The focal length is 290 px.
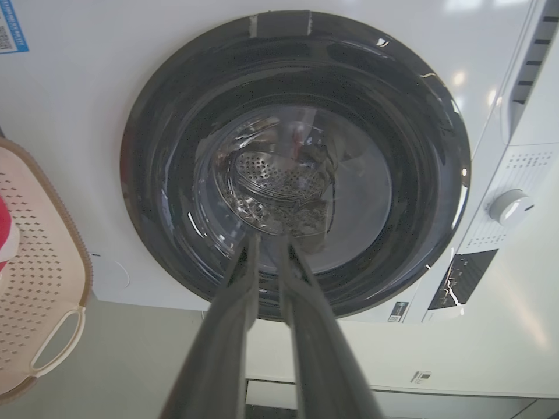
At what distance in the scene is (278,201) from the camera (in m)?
0.56

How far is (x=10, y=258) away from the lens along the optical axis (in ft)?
1.54

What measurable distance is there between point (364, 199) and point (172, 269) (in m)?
0.39

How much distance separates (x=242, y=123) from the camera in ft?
1.51

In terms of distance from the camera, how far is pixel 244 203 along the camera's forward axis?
0.57 meters

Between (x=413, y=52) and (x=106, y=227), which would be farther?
(x=106, y=227)

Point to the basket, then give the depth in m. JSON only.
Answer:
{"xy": [34, 261], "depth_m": 0.517}

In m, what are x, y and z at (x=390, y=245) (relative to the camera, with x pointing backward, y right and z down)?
(-0.499, 0.192, 0.063)

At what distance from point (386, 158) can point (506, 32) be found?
0.740 feet

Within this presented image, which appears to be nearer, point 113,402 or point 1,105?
point 1,105

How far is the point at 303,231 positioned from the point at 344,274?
116 millimetres

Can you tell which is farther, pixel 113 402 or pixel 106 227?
pixel 113 402

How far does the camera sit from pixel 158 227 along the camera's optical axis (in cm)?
52.3

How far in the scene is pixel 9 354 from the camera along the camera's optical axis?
0.42m

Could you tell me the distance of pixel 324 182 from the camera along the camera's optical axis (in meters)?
0.51

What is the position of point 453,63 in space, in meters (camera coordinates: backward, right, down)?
(-0.410, 0.246, -0.208)

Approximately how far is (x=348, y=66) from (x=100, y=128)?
42.6cm

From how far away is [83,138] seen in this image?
51.1cm
